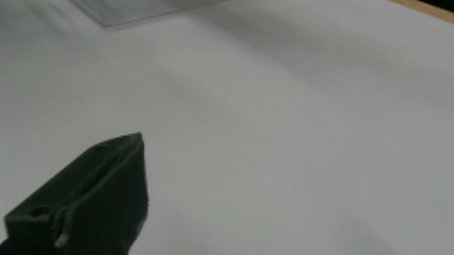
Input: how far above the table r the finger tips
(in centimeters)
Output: 8.0
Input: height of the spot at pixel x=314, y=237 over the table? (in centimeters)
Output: 0.0
